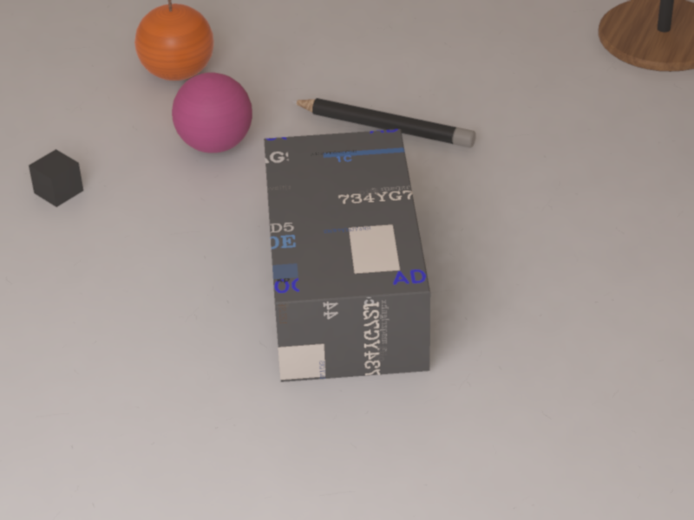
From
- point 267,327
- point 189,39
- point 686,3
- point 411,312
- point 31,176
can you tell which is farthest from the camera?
point 686,3

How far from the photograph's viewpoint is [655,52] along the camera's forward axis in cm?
121.4

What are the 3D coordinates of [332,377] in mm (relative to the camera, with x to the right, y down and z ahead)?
(-9, 72, 960)

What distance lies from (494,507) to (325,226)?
0.207m

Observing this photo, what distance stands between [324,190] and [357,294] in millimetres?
103

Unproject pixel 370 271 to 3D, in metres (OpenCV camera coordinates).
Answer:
(0.014, 0.007, 0.937)

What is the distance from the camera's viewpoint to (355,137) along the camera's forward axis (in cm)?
104.2

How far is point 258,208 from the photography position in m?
1.092

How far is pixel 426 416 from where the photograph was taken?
0.935 meters

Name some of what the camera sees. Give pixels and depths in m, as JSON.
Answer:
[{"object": "box", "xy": [346, 256], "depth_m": 0.948}, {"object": "ball", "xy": [212, 113], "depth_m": 1.103}]

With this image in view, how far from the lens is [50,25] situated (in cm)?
128.4

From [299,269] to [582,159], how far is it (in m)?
0.280

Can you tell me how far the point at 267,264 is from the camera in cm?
104.6

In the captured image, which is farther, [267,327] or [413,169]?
[413,169]

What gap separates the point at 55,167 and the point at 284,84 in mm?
205

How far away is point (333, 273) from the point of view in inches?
36.88

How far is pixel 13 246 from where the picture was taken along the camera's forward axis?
3.503 ft
